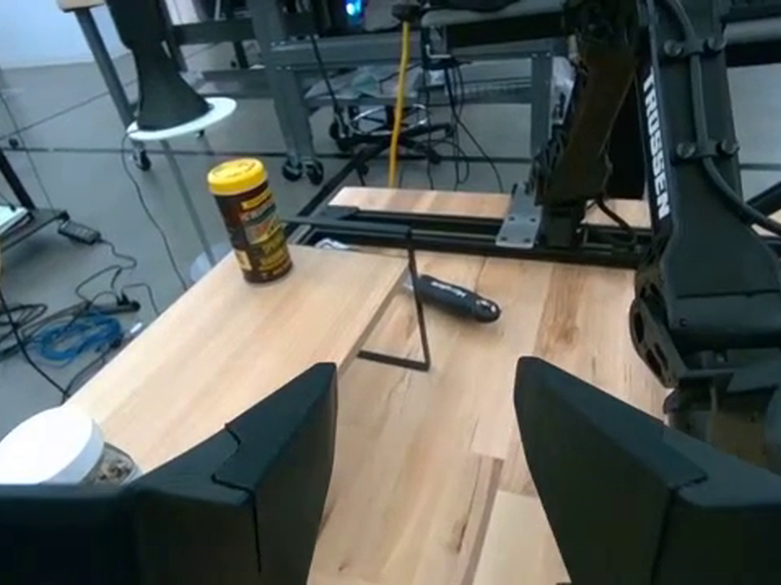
Seen from the hand camera, aiming at the white-lidded jar seen at (54, 452) calls for a shift down.
The white-lidded jar seen at (54, 452) sits 9 inches from the camera.
Relative to my fingers, the white-lidded jar seen at (54, 452) is on my left.
